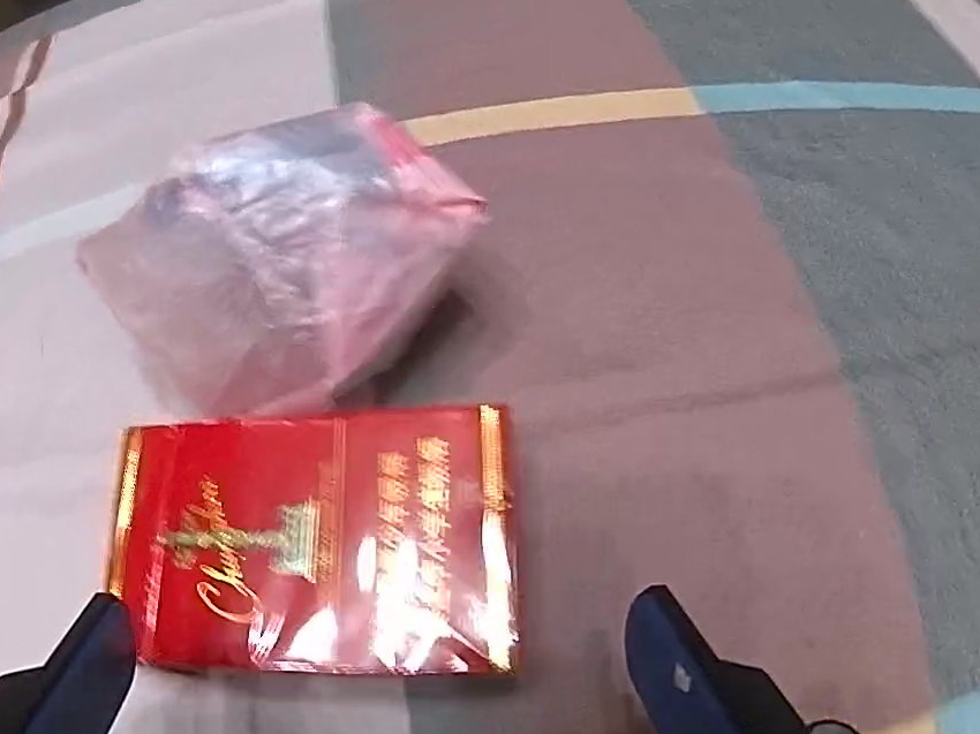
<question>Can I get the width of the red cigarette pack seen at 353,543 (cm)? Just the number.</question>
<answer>5.3</answer>
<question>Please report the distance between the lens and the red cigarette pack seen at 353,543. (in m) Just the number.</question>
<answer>0.139</answer>
